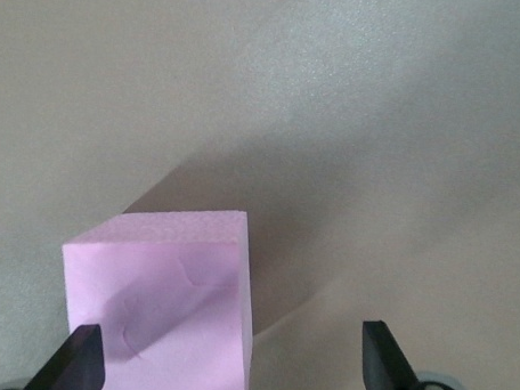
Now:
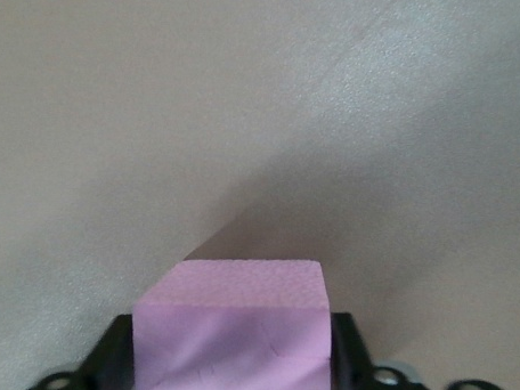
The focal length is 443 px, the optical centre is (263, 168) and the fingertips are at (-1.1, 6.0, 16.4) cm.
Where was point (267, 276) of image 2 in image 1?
[193, 222]
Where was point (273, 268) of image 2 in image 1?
[201, 216]
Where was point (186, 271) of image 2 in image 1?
[121, 221]
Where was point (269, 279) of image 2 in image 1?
[194, 224]
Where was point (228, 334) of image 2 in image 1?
[149, 265]
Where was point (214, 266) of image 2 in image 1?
[149, 216]
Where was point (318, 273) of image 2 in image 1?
[241, 219]
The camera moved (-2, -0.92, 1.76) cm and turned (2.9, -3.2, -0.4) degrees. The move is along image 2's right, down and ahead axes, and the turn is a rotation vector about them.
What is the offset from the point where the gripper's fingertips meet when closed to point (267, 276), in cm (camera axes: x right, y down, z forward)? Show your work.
Same point in image 1: (193, 222)
Lens distortion: small
Without the rotation = (193, 222) rotated by (-2.9, 3.2, 0.4) degrees = (217, 244)
Disparity in x = 217 - 267 = -50 px
Pixels from centre = 217 - 263 = -46 px
Depth = (focal length * move right - pixels from centre * move ahead) / disparity = (443 * (-2) - (-46) * 1.76) / (-50) = (-886 - (-80.96)) / (-50) = -805.04 / (-50) = 16.1 cm
Right of the camera = (x - centre x) * depth / focal length = (267 - 263) * 16.1 / 443 = 0.1 cm
Down from the camera = (y - centre y) * depth / focal length = (276 - 168) * 16.1 / 443 = 3.9 cm
From the fingertips = (right, down, depth) - fingertips = (0.1, 3.9, 16.1) - (-1.1, 6.0, 16.4) = (1.2, -2.1, -0.3) cm
Is that point where the fingertips would close? no
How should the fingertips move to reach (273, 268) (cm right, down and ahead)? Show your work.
Same point in image 1: (201, 216)
Lens distortion: small
Without the rotation = (201, 216) rotated by (-2.9, 3.2, 0.4) degrees = (225, 238)
Disparity in x = 225 - 273 = -48 px
Pixels from centre = 225 - 263 = -38 px
Depth = (focal length * move right - pixels from centre * move ahead) / disparity = (443 * (-2) - (-38) * 1.76) / (-48) = (-886 - (-66.88)) / (-48) = -819.12 / (-48) = 17.1 cm
Right of the camera = (x - centre x) * depth / focal length = (273 - 263) * 17.1 / 443 = 0.4 cm
Down from the camera = (y - centre y) * depth / focal length = (268 - 168) * 17.1 / 443 = 3.9 cm
From the fingertips = (right, down, depth) - fingertips = (0.4, 3.9, 17.1) - (-1.1, 6.0, 16.4) = (1.5, -2.1, 0.7) cm
Is that point where the fingertips would close? no
